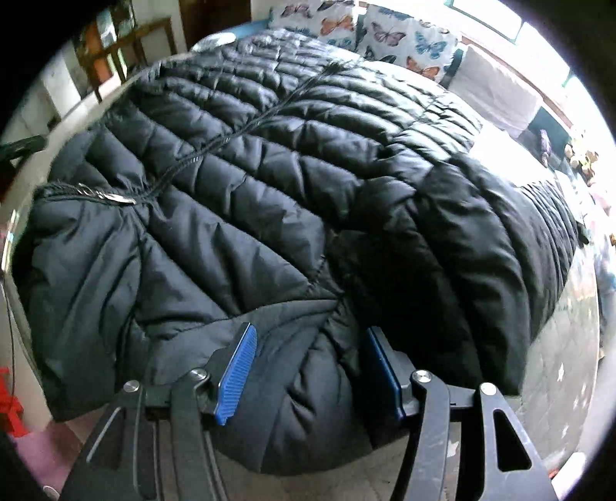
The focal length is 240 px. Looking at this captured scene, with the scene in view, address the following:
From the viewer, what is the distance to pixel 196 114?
0.210 m

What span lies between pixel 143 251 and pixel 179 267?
0.041m

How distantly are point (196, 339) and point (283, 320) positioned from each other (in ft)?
0.186

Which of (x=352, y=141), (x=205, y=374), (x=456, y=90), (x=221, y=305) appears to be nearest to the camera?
(x=205, y=374)

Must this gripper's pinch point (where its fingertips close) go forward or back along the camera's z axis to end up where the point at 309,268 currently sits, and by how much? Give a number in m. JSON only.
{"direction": "forward", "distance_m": 0.032}

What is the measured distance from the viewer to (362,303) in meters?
0.147

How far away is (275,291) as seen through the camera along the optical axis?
152mm

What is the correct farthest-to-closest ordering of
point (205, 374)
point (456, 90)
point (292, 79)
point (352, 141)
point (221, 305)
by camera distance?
point (456, 90) > point (292, 79) > point (352, 141) > point (221, 305) > point (205, 374)

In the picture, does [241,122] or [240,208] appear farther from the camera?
[241,122]

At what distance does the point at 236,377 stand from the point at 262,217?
4.68 inches

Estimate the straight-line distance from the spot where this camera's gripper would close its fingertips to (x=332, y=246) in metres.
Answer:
0.068

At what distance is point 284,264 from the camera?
0.521ft

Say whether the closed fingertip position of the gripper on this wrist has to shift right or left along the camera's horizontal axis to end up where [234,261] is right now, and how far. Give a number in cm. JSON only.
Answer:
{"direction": "left", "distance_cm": 5.1}

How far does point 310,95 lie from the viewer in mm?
232

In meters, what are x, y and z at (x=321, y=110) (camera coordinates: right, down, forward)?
(0.014, -0.169, 0.217)

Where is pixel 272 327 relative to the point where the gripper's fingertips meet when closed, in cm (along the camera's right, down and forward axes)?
(-2.3, 0.0, 1.3)

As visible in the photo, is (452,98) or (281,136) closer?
(281,136)

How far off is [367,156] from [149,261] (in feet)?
0.654

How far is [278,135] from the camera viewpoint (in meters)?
0.206

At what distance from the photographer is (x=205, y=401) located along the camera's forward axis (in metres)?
0.064

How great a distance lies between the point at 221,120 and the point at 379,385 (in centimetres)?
27.2

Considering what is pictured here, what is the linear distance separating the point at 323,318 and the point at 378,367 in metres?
0.062

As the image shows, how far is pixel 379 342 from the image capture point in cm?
9.6

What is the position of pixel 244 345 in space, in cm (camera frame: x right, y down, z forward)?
(-2.8, 3.4, 9.9)

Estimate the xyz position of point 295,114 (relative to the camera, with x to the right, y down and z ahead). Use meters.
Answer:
(-0.013, -0.166, 0.219)

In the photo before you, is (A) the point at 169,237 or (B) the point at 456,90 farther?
(B) the point at 456,90

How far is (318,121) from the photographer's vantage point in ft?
0.696
